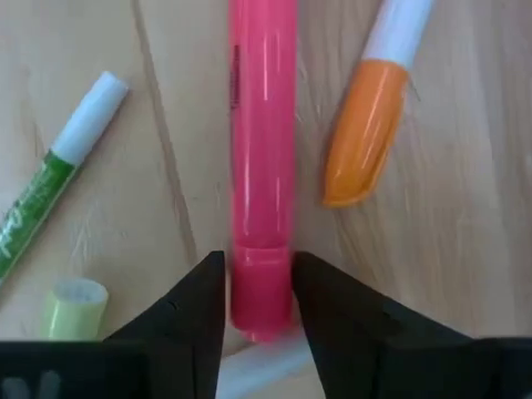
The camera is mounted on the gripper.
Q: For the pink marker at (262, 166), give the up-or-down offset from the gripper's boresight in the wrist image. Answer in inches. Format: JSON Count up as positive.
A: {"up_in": 1.3}
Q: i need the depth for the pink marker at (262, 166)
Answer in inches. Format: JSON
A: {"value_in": 3.6}
